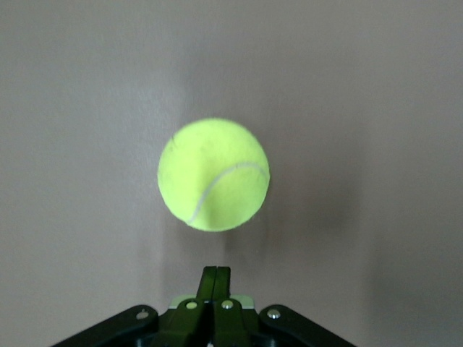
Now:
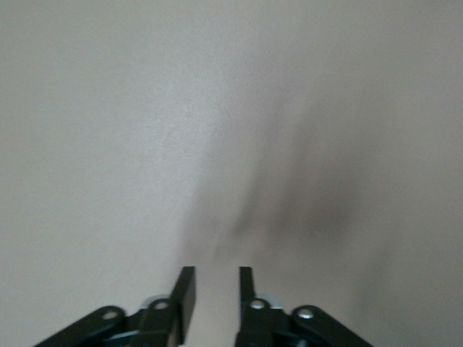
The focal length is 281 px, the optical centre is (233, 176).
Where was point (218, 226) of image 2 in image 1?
[184, 113]
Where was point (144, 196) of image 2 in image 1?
[97, 103]
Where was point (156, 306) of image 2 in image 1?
on the gripper
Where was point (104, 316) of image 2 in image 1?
on the gripper
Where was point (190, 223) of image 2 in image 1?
[154, 117]
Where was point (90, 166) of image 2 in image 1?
[28, 85]
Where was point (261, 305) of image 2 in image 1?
on the gripper
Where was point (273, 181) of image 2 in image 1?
[228, 46]
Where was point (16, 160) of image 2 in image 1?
out of view
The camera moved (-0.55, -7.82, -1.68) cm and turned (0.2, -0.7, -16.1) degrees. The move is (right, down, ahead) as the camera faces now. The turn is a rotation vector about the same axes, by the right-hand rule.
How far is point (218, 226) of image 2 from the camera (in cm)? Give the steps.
In image 1: (184, 113)
Lens distortion: small
With the camera's turn undone = (184, 113) rotated by (-0.2, 0.7, 16.1) degrees = (207, 104)
Disparity in y = 104 - 226 = -122 px
Pixels from centre = 104 - 176 = -72 px
Depth = (focal length * move down - pixels from centre * move ahead) / disparity = (281 * (-7.82) - (-72) * (-1.68)) / (-122) = (-2197.42 - 120.96) / (-122) = -2318.38 / (-122) = 19.0 cm
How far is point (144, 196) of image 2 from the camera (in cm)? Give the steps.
In image 1: (97, 103)
Lens distortion: small
With the camera's turn undone = (97, 103) rotated by (-0.2, 0.7, 16.1) degrees = (127, 70)
Disparity in y = 70 - 196 = -126 px
Pixels from centre = 70 - 176 = -106 px
Depth = (focal length * move down - pixels from centre * move ahead) / disparity = (281 * (-7.82) - (-106) * (-1.68)) / (-126) = (-2197.42 - 178.08) / (-126) = -2375.5 / (-126) = 18.9 cm
